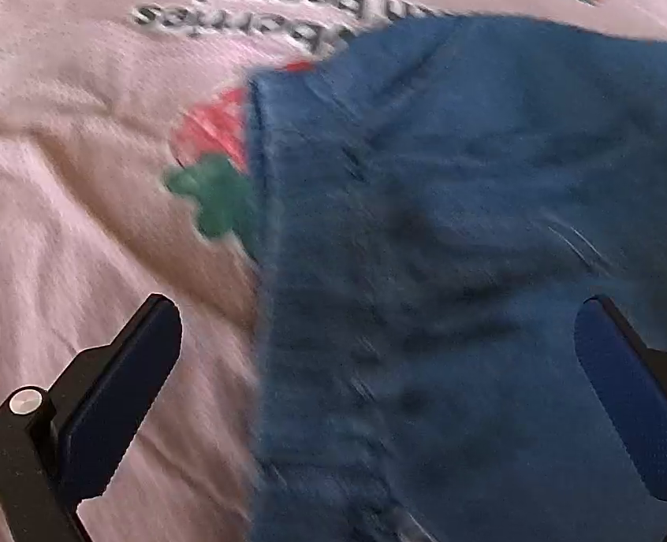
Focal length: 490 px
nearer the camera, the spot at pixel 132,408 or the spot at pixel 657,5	The spot at pixel 132,408.
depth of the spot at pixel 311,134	19.8 centimeters.
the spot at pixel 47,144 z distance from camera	19.4 centimeters.
